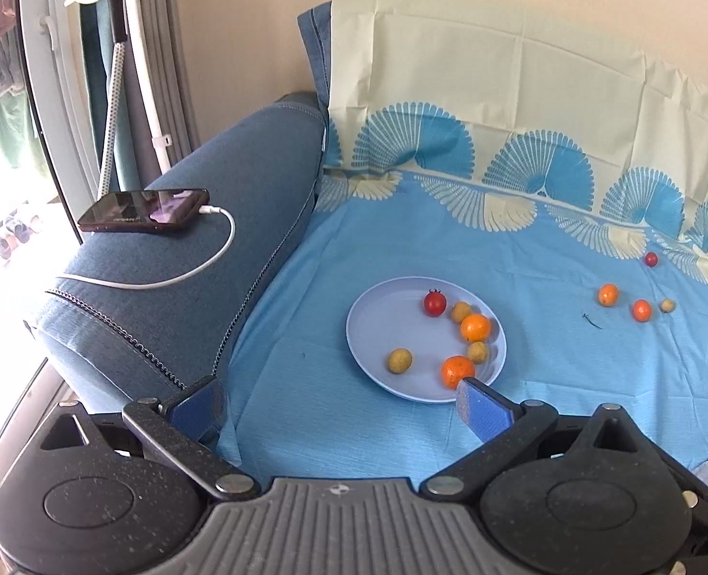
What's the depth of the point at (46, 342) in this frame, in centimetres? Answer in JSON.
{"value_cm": 23.5}
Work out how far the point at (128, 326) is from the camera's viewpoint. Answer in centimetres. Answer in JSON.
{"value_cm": 25.8}
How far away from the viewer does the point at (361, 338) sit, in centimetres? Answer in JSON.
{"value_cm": 42.7}
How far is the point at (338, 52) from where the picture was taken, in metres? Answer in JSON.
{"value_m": 0.642}
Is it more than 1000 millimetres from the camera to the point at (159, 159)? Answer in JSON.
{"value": false}
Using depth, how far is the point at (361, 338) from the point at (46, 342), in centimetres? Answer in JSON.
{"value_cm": 34.8}
